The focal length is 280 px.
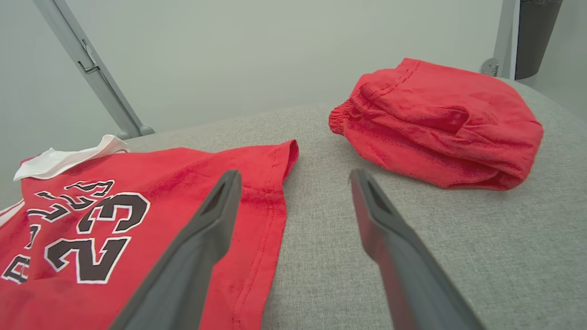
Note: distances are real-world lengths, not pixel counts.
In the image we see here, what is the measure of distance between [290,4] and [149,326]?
0.633 metres

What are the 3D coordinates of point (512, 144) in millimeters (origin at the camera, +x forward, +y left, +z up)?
(189, -148, 14)

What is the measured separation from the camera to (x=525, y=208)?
195mm

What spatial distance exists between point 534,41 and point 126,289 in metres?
1.213

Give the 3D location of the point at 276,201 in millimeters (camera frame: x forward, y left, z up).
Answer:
(228, 14, -30)

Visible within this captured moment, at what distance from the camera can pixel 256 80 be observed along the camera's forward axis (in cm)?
67.8

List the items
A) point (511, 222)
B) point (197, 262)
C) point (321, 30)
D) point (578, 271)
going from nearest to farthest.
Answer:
point (197, 262) → point (578, 271) → point (511, 222) → point (321, 30)

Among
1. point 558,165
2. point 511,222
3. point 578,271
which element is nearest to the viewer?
point 578,271

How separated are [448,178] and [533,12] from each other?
95.8 centimetres

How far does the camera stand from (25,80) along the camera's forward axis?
2.224 feet

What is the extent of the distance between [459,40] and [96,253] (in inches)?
28.95

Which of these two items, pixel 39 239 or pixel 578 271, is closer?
pixel 578 271

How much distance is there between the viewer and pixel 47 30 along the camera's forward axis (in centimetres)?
59.9

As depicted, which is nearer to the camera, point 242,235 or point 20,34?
point 242,235

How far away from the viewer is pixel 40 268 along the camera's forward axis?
0.697 feet

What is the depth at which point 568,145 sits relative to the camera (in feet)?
0.791

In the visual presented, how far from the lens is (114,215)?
25.9cm

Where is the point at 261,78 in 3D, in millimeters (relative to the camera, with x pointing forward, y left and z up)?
(675, 77, 211)

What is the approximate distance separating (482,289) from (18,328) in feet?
0.984

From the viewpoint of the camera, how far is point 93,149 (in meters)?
0.349

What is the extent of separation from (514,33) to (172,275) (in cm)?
79.4

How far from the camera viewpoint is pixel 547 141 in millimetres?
247
